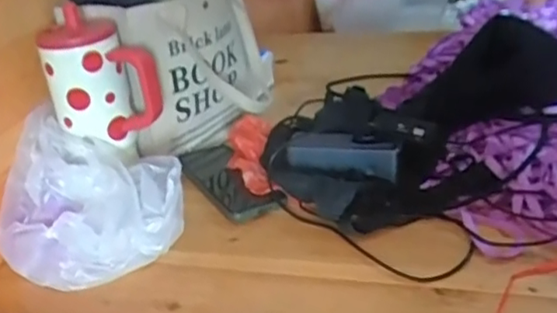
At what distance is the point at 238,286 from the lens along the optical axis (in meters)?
0.599

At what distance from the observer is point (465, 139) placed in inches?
29.29

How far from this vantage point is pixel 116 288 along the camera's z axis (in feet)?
2.018

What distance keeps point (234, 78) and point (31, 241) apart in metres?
0.354

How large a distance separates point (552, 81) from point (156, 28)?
516 mm

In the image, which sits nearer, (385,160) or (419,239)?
(419,239)

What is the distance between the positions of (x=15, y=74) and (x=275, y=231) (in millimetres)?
373

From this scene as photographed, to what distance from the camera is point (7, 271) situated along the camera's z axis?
0.640 metres

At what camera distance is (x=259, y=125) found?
0.823 metres

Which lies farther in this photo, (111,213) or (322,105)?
(322,105)

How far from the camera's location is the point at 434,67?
35.75 inches

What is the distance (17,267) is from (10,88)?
23.3 cm

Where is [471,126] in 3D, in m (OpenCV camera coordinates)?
(0.235, -0.036, 0.762)

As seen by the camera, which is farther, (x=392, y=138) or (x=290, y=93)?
(x=290, y=93)

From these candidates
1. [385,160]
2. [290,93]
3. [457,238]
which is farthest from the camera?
[290,93]

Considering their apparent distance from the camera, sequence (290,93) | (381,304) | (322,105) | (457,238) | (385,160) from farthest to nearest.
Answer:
(290,93) > (322,105) > (385,160) > (457,238) > (381,304)

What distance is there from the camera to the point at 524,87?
31.76 inches

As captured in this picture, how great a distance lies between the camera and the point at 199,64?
30.21 inches

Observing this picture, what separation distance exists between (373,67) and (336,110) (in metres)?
0.594

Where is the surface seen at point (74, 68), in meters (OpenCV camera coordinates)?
(-0.221, -0.095, 0.665)

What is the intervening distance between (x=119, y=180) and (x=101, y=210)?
3.5 centimetres

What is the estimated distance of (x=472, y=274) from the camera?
0.576 meters

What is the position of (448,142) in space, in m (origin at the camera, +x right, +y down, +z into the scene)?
(0.200, -0.016, 0.734)
